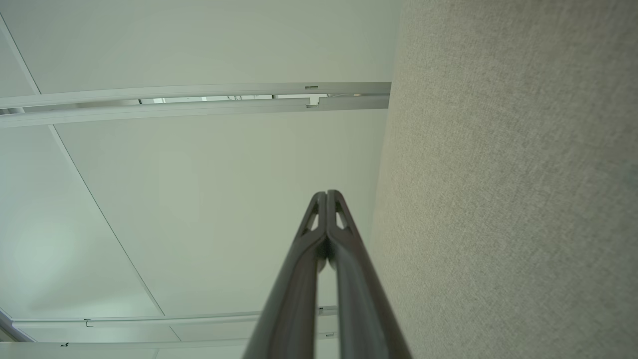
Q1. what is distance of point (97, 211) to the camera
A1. about 74.7 cm

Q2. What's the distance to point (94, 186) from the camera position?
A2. about 70.2 cm

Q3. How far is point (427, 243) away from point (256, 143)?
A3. about 51.2 cm

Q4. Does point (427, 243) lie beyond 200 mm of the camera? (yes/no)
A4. yes

